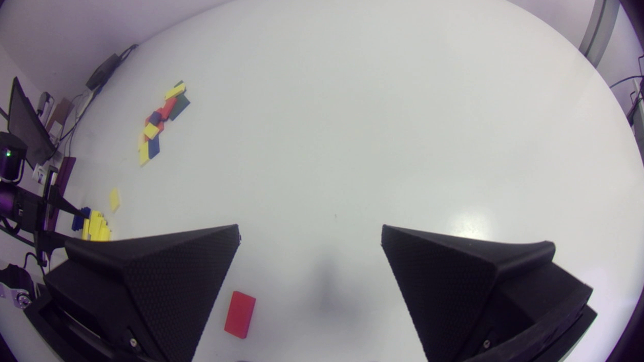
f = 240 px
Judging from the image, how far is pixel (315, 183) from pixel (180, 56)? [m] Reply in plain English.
Pixel (315, 183) and pixel (180, 56) sit about 0.479 metres from each other.
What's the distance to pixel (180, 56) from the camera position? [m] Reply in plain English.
In this image, the depth of pixel (180, 56) is roughly 0.416 metres.
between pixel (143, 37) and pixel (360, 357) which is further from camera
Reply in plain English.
Checking pixel (143, 37) against pixel (360, 357), the farther from the camera turns out to be pixel (143, 37).
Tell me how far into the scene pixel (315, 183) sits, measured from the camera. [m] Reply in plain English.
Measured from the camera, pixel (315, 183) is 0.215 metres away.
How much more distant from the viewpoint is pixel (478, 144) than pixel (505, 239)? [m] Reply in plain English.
The distance from the camera to pixel (478, 144) minus the distance to pixel (505, 239) comes out to 0.041 metres.
